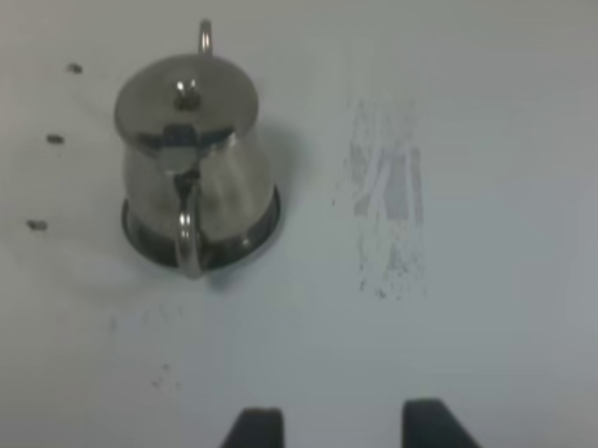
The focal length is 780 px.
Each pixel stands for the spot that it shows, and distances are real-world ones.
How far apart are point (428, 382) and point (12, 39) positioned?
0.40m

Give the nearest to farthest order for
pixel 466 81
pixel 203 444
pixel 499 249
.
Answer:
pixel 203 444
pixel 499 249
pixel 466 81

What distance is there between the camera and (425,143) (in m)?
0.51

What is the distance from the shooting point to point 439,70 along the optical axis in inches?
22.00

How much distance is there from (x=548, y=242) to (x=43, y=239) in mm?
295

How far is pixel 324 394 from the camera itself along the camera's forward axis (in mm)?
392

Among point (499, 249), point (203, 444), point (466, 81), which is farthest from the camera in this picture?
point (466, 81)

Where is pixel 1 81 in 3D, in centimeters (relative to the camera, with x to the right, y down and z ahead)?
(-20.6, -9.8, 55.0)

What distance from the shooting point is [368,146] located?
0.51 meters

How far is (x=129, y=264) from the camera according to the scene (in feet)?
1.47

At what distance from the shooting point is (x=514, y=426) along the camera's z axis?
38.0 centimetres

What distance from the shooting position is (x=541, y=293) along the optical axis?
0.43m

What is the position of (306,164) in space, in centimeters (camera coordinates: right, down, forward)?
(0.5, -3.8, 49.9)

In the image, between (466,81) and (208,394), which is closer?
(208,394)

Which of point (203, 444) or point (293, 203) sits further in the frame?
point (293, 203)

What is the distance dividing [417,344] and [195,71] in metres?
0.18

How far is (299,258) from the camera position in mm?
450

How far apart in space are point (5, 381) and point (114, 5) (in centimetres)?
32.4

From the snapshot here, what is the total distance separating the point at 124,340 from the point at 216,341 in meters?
0.05

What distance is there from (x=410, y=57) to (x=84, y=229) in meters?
0.26

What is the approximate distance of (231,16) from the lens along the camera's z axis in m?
0.60

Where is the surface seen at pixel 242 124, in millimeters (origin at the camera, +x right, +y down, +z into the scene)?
(-28, -50, 390)

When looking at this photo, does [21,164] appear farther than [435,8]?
No
